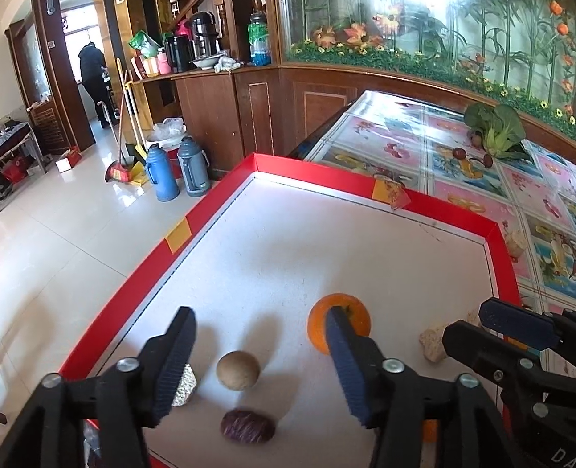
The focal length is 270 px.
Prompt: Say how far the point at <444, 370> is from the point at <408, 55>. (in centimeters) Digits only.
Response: 137.9

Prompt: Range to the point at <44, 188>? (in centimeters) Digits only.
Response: 191.6

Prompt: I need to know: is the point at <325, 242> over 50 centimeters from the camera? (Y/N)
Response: N

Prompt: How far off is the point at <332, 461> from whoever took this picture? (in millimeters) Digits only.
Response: 100

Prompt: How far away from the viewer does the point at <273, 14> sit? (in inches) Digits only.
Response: 41.0

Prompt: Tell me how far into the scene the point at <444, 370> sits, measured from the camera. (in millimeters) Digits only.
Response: 136

